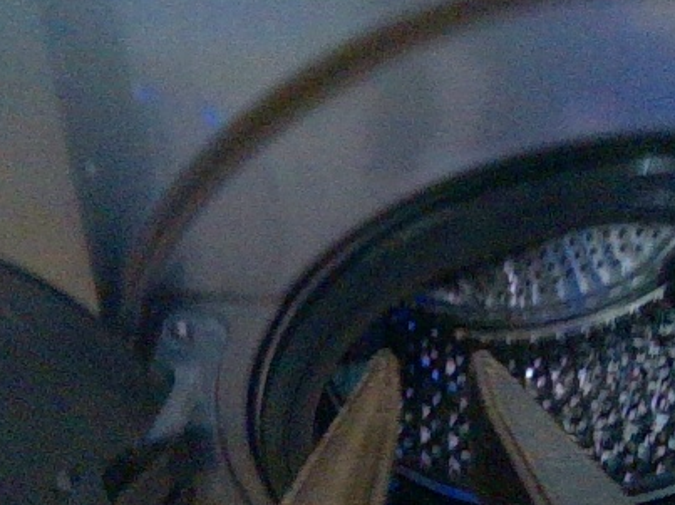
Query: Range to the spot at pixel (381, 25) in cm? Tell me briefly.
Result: It's roughly 21.0cm from the lens.
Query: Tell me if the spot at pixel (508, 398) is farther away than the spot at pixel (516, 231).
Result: No
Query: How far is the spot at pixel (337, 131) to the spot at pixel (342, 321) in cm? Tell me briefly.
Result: I'd say 8.6cm.
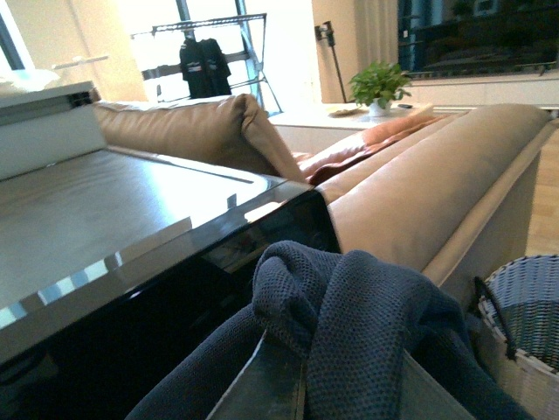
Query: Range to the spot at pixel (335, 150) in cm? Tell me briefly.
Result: It's roughly 109.7cm from the lens.
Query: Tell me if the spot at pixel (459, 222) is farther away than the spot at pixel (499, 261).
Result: No
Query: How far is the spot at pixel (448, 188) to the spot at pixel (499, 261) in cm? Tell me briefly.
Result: I'd say 38.7cm.
